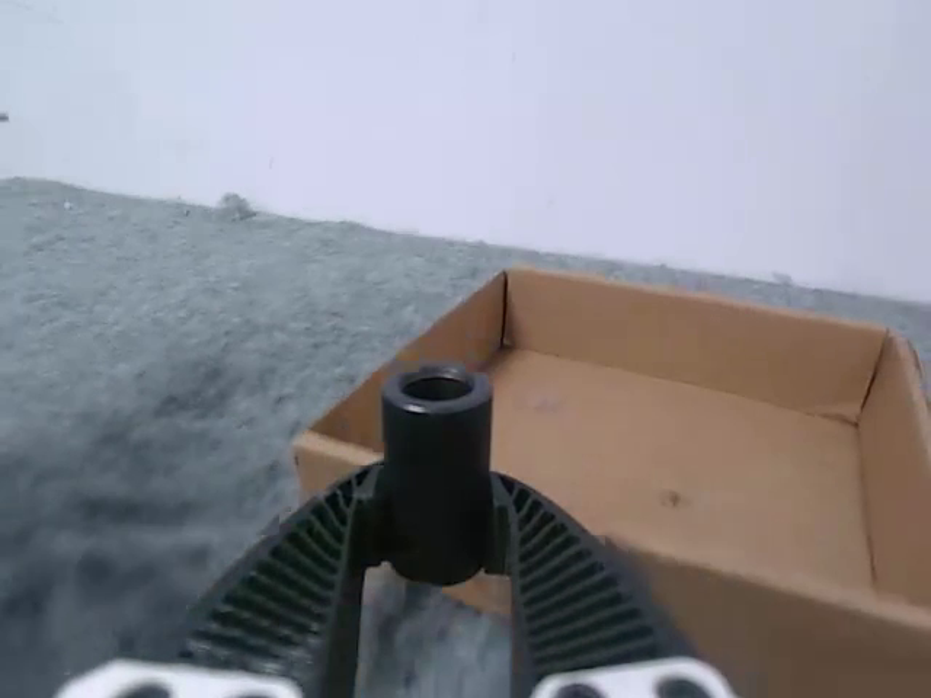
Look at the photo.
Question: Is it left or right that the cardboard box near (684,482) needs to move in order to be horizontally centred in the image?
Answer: left

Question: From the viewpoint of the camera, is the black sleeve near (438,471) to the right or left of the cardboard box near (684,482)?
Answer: left

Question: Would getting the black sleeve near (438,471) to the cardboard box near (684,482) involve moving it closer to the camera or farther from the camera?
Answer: farther

